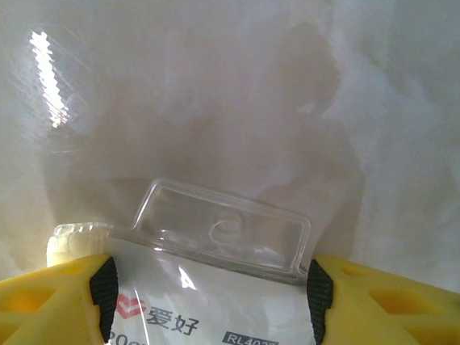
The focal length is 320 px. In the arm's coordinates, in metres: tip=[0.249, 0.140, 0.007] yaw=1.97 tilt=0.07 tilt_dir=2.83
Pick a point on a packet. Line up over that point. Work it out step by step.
Packet: at (215, 313)
Where the gripper would land: (212, 269)
Gap right in the picture ≈ 0.001 m
Gap up in the picture ≈ -0.013 m
Picture right, in the arm's axes = (cos(yaw), sin(yaw)) = (cos(1.97), sin(1.97)) = (-0.389, 0.921)
Picture up, in the arm's axes = (-sin(yaw), cos(yaw)) = (-0.921, -0.389)
Move = gap right × picture right + gap up × picture up = 0.001 × (-0.389, 0.921) + (-0.013) × (-0.921, -0.389) = (0.012, 0.006) m
Target = tip + move = (0.249, 0.140) + (0.012, 0.006) = (0.261, 0.146) m
Length of the move = √(0.012² + 0.006²) = 0.013 m
Already lined up (within 0.02 m)? 0.013 < 0.02, so yes
